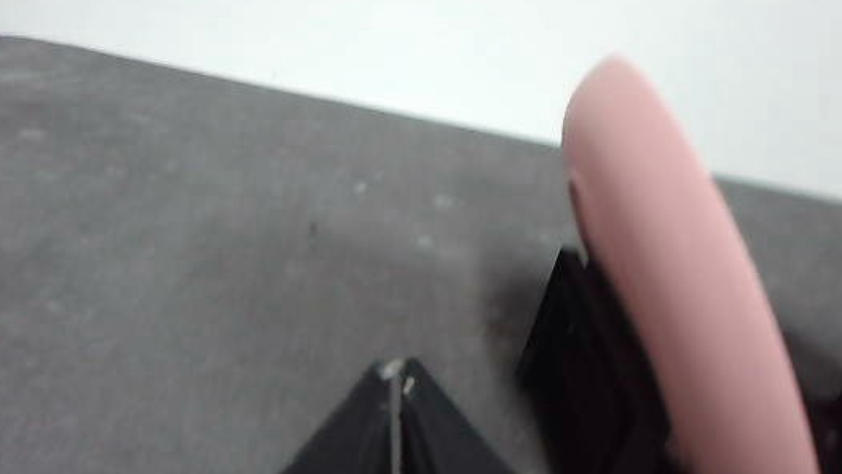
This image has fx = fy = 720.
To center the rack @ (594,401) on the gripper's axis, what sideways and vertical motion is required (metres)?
right: 0.079, down: 0.105
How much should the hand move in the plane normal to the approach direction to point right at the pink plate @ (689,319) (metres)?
right: 0.086, down: 0.035
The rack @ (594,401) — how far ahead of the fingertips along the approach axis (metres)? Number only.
0.143
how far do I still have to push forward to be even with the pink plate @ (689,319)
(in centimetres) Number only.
8.6
